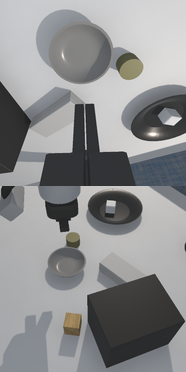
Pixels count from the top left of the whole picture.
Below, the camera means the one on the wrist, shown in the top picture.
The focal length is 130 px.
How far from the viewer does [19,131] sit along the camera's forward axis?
219 mm

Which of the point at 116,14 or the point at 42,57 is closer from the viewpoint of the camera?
the point at 116,14

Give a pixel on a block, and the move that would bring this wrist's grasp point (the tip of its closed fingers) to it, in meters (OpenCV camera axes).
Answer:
(56, 115), offset (-0.058, 0.027, 0.122)

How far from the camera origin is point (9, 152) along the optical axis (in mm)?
186

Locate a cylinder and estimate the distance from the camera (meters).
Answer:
[129, 66], 0.178 meters

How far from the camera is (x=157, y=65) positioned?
0.678 feet

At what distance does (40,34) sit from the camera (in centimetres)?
16.0

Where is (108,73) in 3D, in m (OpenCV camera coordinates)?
(0.025, -0.032, 0.207)

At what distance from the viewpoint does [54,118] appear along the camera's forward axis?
0.721 ft

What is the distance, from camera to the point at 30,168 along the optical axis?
410 millimetres

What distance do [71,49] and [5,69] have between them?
0.110 meters

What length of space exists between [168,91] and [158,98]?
0.80 inches

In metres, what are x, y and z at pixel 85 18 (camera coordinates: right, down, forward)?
(-0.010, -0.092, 0.155)

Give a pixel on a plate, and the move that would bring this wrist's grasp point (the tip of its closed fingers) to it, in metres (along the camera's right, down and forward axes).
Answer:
(159,131), offset (0.159, 0.077, 0.215)

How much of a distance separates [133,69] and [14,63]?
0.174 meters

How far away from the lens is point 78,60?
7.22 inches

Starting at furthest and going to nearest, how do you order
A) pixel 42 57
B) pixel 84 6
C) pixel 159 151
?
1. pixel 159 151
2. pixel 42 57
3. pixel 84 6

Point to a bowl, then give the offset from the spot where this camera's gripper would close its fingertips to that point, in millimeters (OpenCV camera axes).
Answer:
[81, 52], offset (-11, -70, 84)

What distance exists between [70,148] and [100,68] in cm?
26.0

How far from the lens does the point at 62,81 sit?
8.21 inches
